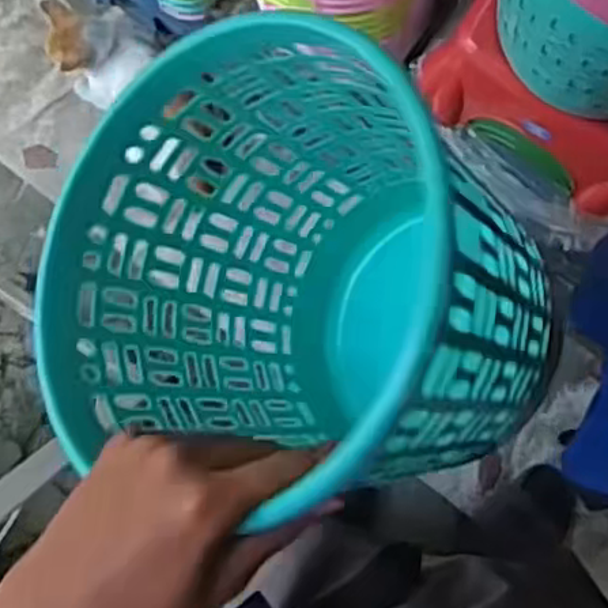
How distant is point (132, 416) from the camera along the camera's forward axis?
522 millimetres

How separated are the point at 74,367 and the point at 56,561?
0.134 m

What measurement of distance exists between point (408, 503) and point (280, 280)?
0.930 metres

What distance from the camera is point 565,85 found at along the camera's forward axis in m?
0.675

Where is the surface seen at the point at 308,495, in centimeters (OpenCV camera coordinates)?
(0.2, 8.1, 38.2)

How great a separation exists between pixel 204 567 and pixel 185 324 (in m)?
0.218

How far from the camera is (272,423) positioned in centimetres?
59.4

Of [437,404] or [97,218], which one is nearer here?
[437,404]

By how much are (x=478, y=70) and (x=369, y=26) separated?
13.1cm

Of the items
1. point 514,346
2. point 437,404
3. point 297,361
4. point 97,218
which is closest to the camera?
point 437,404

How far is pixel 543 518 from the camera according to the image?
144.1 centimetres

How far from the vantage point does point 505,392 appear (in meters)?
0.490

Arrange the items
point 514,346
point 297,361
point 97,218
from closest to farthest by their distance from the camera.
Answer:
1. point 514,346
2. point 97,218
3. point 297,361

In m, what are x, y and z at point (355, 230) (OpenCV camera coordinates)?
(0.038, -0.054, 0.644)

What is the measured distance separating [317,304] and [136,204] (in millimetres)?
167

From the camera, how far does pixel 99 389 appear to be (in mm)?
515

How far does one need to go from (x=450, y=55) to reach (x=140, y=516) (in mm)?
591

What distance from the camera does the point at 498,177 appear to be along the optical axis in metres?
0.885

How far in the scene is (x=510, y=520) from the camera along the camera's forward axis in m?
1.452

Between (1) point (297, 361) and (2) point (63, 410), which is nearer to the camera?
(2) point (63, 410)

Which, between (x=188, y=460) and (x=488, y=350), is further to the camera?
(x=488, y=350)

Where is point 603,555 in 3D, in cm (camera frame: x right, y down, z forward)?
(48.3, 40.5, 142.1)

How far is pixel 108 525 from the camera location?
395 mm
